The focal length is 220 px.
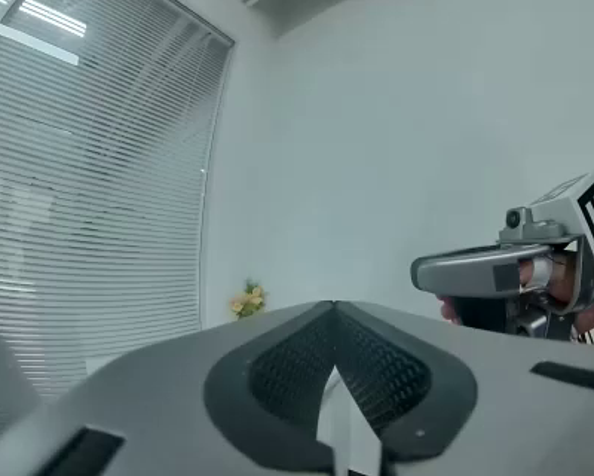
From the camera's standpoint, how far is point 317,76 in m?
1.052

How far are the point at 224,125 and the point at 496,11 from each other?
1.528 m

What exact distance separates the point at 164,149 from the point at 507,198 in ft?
4.641

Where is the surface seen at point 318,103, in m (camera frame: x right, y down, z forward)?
(0.094, -0.704, 1.040)

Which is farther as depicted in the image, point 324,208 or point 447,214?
point 324,208

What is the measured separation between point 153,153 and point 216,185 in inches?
13.05

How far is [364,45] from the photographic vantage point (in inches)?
34.12

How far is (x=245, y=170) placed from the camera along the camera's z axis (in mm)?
1246

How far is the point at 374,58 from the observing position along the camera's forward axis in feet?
2.742

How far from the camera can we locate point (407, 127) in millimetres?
760

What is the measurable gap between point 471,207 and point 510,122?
0.365 meters

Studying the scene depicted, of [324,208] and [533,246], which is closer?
[533,246]

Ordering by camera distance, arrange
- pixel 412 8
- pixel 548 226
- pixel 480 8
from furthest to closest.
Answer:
pixel 412 8 → pixel 480 8 → pixel 548 226

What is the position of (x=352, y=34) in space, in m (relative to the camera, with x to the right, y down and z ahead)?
(0.271, -1.131, 0.910)

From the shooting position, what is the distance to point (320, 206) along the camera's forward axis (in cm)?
101.9

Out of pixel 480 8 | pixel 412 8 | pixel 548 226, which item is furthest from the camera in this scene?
pixel 412 8

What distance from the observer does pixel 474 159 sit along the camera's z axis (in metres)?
0.610

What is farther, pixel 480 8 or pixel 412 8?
pixel 412 8

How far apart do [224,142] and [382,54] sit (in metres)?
0.947

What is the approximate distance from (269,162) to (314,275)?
670 millimetres

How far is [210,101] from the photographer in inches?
42.33

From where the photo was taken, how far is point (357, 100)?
0.900m

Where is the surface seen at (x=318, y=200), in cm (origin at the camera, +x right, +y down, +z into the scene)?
(9.7, -17.4, 102.6)
